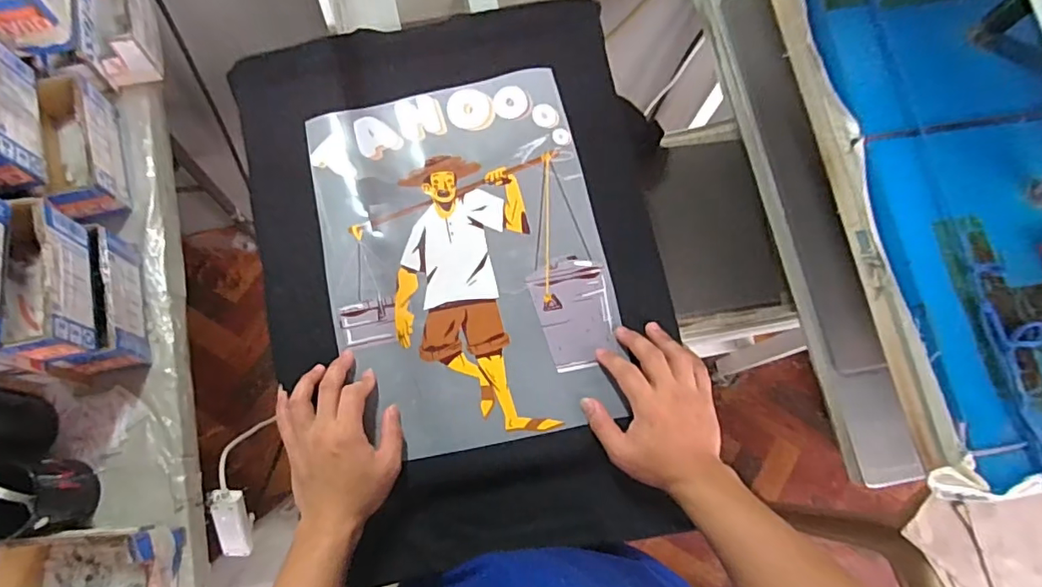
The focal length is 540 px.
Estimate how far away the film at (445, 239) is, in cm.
56.3
